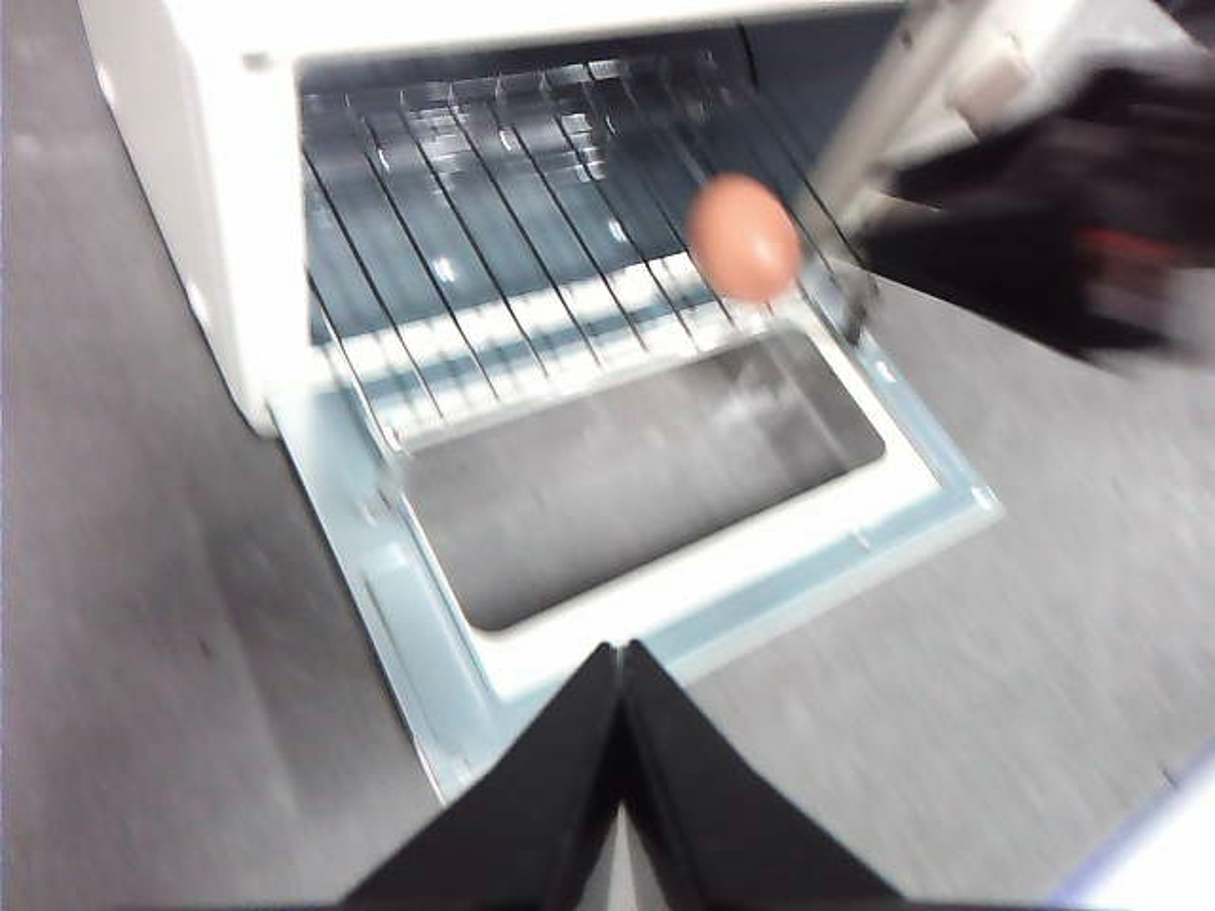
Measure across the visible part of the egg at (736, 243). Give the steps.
Physical size: about 4.3 cm
Endpoints: (699, 267), (786, 213)
Size in pixels = sqrt((786 - 699)^2 + (267 - 213)^2) = 102 px
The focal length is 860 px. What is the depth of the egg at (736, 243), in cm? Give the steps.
Distance from the camera = focal length * physical size / size in pixels = 860 * 4.3 / 102 = 36.3 cm
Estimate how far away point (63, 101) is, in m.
0.437
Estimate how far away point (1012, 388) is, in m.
0.533
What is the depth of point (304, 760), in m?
0.318
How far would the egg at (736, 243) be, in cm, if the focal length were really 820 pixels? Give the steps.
Distance from the camera = focal length * physical size / size in pixels = 820 * 4.3 / 102 = 34.6 cm
